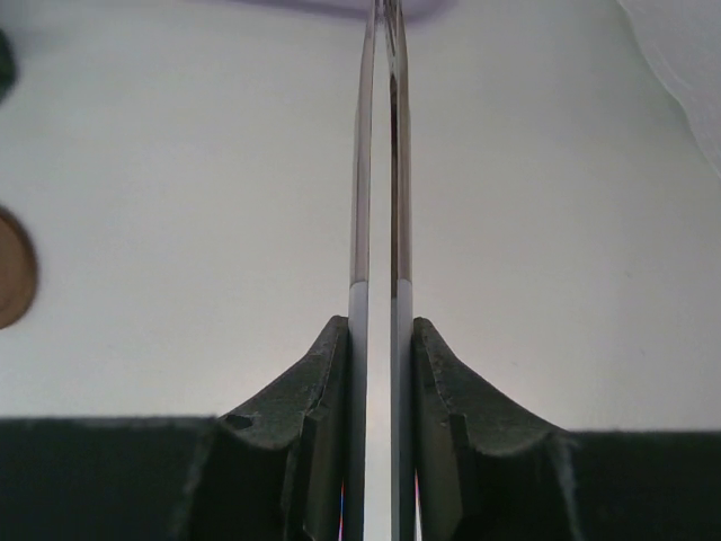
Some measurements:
(1) For my depth test, please say which of the surface at (344, 369) and the surface at (302, 76) is the farther object.
Solution: surface at (302, 76)
(2) Find the depth of the surface at (159, 284). (in metres) Just the number.
Solution: 0.329
(3) does the surface at (540, 92) sit closer to the lens than the surface at (80, 388) does
Return a boolean.
Solution: true
(4) How far back from the lens is the surface at (613, 340)? (in metres) Just the number.
Solution: 0.272
(5) What's the distance from my viewpoint to the surface at (524, 264)? (in metres) Just the number.
Solution: 0.277
